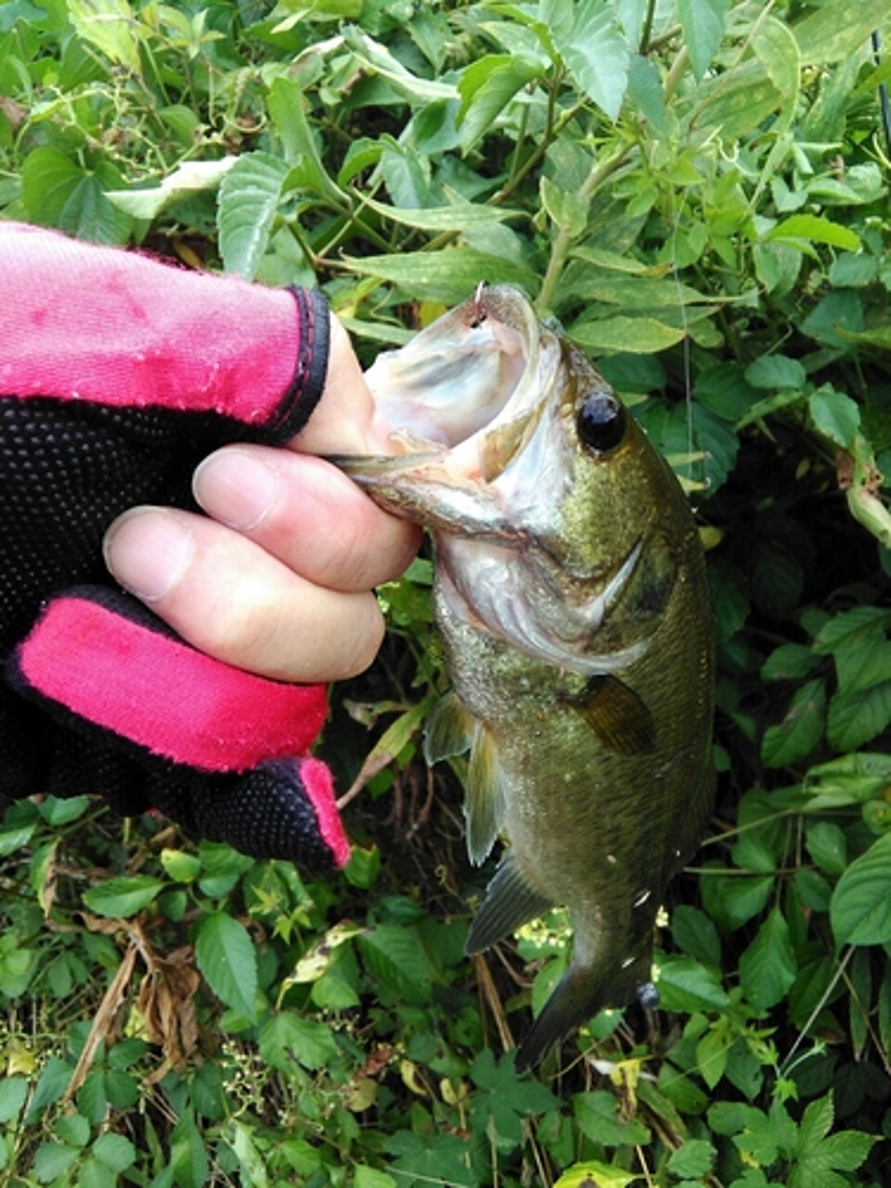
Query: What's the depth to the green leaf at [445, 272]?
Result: Approx. 34.9 cm.
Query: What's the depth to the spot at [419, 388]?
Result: Approx. 30.8 cm.
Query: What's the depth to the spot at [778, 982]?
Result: Approx. 42.2 cm.
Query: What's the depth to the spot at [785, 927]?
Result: Approx. 42.4 cm.
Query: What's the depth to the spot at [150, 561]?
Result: Approx. 28.3 cm.
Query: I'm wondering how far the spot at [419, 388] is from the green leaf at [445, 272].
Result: Approx. 5.1 cm.
